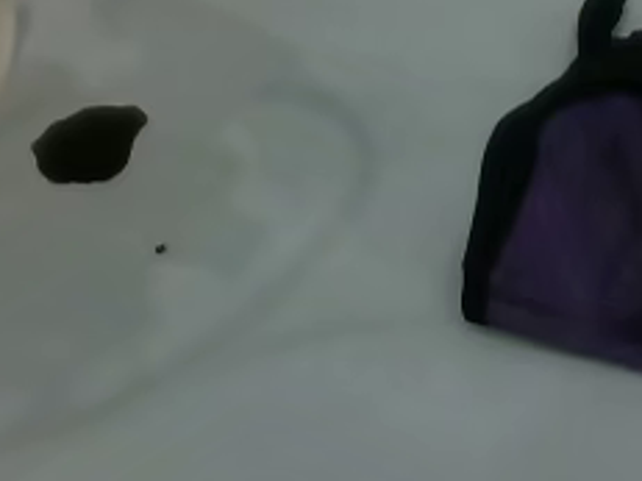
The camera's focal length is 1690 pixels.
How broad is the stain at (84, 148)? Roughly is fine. The physical width of the stain at (84, 148) comes out to 4 centimeters.
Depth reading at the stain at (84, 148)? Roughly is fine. Measured from the camera, the stain at (84, 148) is 62 centimeters away.
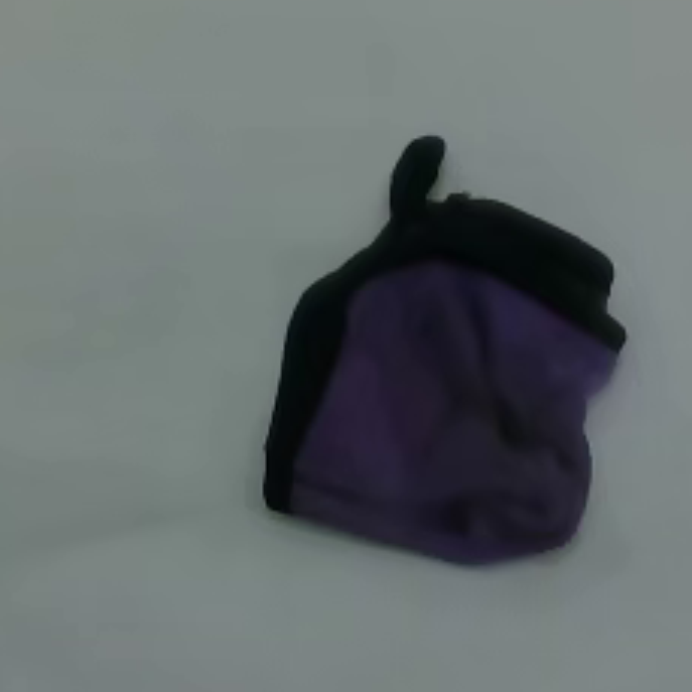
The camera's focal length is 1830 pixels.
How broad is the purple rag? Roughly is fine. The physical width of the purple rag comes out to 10 centimeters.
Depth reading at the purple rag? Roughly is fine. Measured from the camera, the purple rag is 57 centimeters away.
